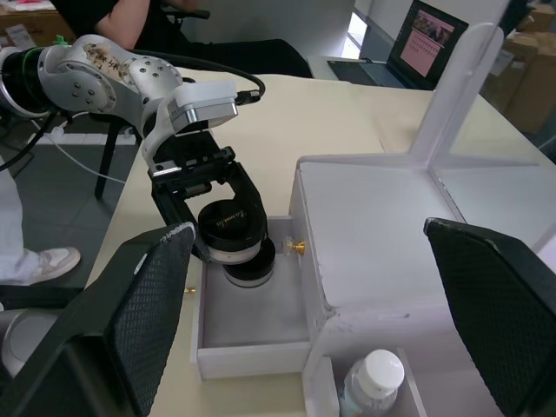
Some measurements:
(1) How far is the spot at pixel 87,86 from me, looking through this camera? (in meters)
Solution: 0.285 m.
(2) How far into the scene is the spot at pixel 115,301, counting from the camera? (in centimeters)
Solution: 5.8 cm.
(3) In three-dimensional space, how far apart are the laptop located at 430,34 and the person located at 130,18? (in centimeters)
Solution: 84.3 cm.
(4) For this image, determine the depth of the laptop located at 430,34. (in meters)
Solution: 1.007 m.
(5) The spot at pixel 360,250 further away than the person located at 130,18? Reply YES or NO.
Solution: NO.
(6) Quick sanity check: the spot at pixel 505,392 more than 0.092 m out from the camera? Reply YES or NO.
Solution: NO.
